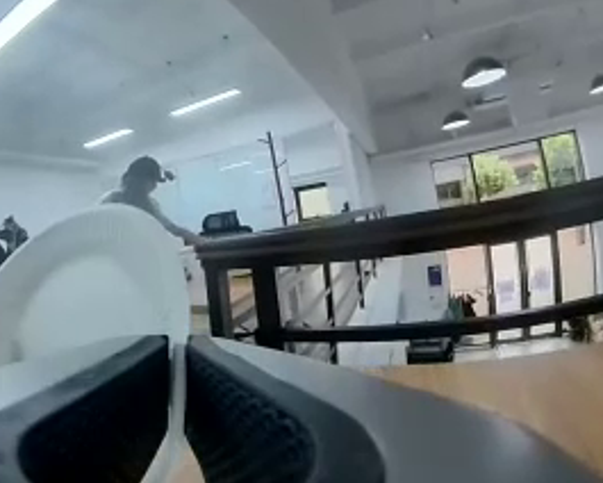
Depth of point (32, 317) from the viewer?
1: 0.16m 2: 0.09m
1

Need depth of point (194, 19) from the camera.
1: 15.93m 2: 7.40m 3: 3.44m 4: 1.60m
3

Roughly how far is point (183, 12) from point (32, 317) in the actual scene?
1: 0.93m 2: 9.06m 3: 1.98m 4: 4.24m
4

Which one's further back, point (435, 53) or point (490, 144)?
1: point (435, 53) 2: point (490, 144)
2

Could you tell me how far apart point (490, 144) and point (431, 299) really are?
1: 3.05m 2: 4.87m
1

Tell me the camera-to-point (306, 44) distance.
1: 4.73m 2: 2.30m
2

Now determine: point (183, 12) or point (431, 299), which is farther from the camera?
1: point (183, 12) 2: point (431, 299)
2

